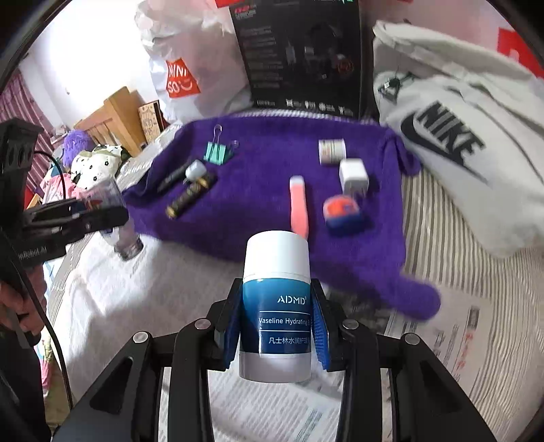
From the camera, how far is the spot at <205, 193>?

About 25.3 cm from the camera.

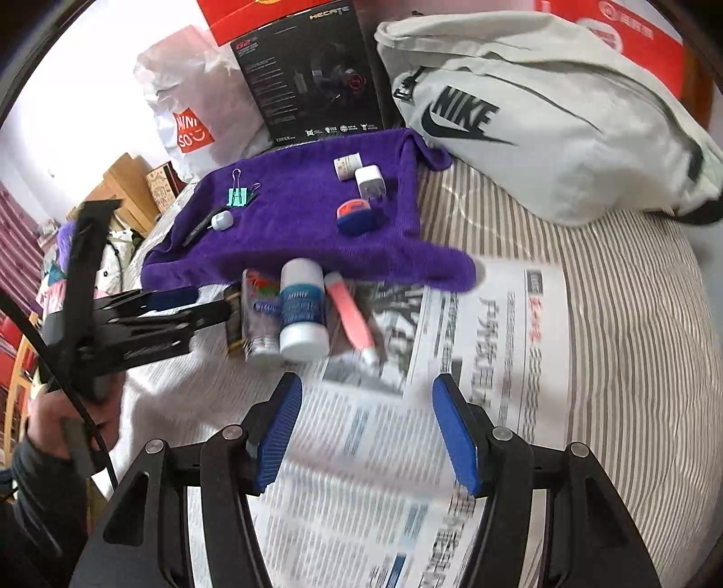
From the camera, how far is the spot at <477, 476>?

About 6.2 cm from the camera.

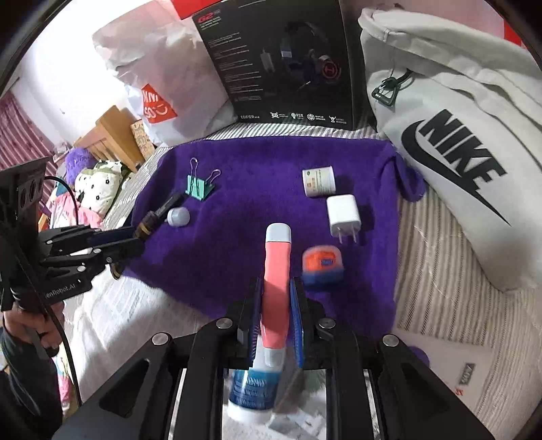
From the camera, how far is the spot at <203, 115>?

About 31.7 cm from the camera.

